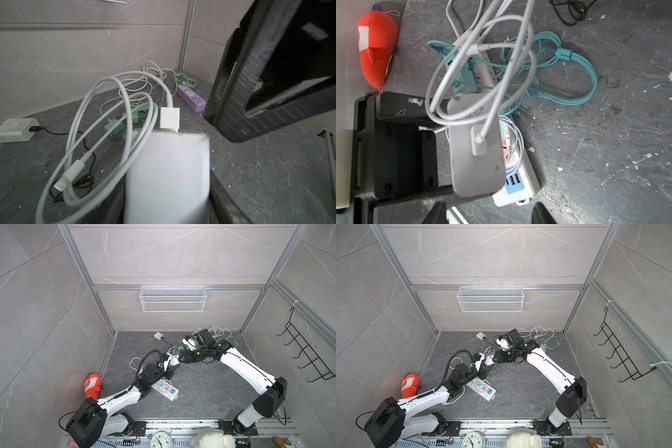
[request] Is the white power strip at (x=521, y=190) less than 40 cm from the gripper's fingertips?
[reply] Yes
[request] aligned with the white charger at (x=476, y=148) within 1 cm?
[reply] No
